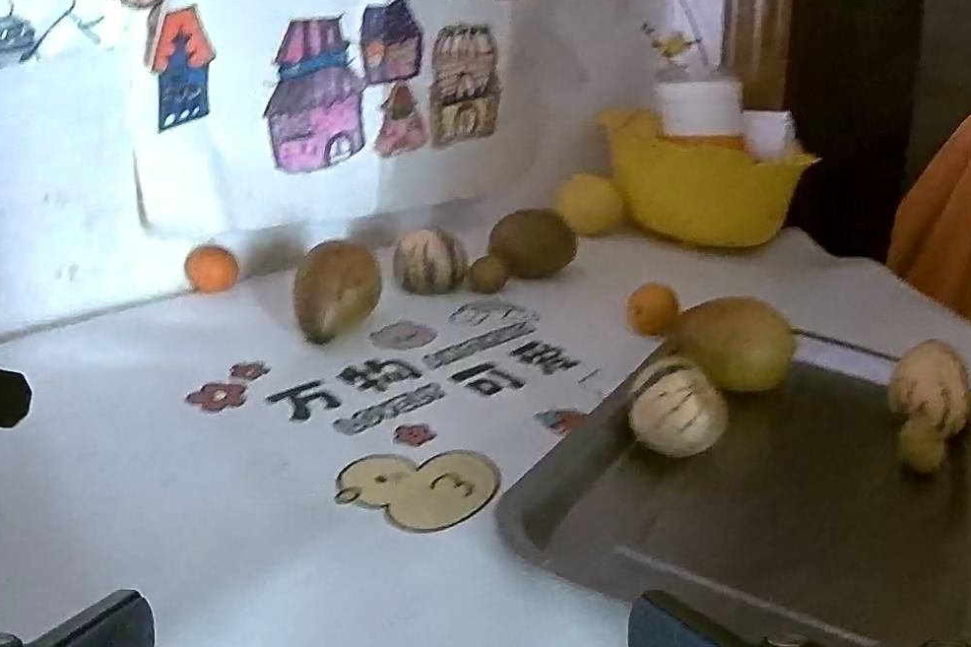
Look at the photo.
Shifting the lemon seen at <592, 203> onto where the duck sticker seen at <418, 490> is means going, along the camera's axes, 0.17 m to the left, 0.22 m down and 0.30 m back.
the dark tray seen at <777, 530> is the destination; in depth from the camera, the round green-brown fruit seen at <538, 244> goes closer
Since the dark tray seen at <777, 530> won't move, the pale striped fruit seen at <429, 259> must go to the right in the image to meet it.
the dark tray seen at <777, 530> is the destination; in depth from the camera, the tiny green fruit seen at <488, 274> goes closer
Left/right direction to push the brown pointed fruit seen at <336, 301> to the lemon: right.
